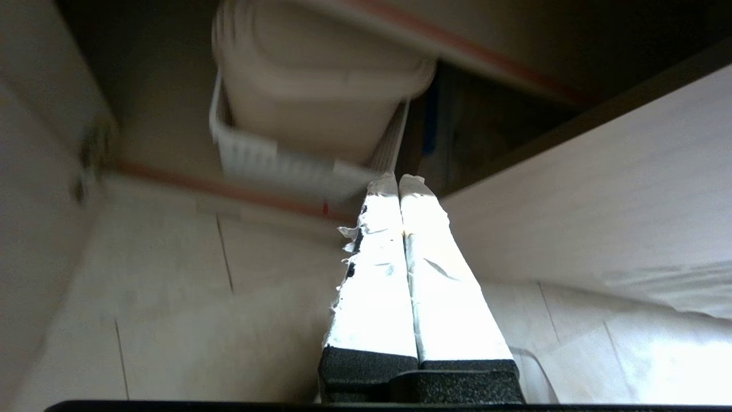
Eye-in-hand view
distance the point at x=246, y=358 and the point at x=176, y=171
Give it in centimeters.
35.1

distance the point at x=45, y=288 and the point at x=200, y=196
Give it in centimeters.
22.8

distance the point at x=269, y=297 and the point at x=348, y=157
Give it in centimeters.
31.4

